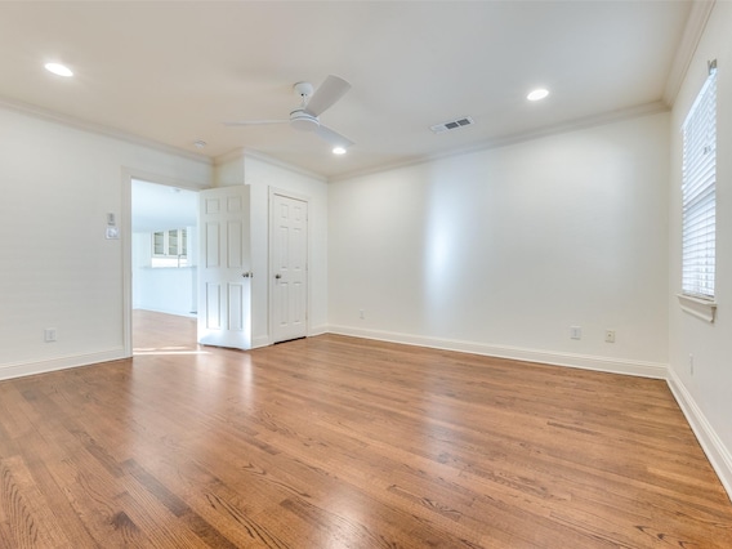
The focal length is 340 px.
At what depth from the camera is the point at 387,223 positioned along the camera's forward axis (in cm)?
490

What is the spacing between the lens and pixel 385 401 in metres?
2.63

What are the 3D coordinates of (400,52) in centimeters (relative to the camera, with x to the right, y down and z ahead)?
(23, -155, 240)

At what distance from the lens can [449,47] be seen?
2362 millimetres

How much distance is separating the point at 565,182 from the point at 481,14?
219 centimetres

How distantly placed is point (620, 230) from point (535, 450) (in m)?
2.52

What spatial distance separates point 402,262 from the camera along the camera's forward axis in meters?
4.76

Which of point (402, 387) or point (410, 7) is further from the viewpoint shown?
point (402, 387)

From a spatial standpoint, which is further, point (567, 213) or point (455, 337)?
point (455, 337)

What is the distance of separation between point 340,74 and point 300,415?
2550 mm

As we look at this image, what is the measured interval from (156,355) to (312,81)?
11.4 ft

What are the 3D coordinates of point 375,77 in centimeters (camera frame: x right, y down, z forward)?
(7, -155, 270)

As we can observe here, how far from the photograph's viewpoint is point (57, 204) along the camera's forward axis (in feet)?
10.7

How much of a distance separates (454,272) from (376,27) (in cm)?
285

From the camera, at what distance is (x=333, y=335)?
530 centimetres

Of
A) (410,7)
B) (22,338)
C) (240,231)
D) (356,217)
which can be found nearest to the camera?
(410,7)

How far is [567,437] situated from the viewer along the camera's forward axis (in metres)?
2.11

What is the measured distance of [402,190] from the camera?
15.6 feet

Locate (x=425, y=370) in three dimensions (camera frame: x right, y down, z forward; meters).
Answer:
(0.59, 0.96, 3.48)

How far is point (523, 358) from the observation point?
3881mm

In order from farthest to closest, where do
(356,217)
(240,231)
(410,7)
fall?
(356,217) > (240,231) > (410,7)

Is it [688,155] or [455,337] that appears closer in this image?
[688,155]

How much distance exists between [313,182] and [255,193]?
1194 millimetres
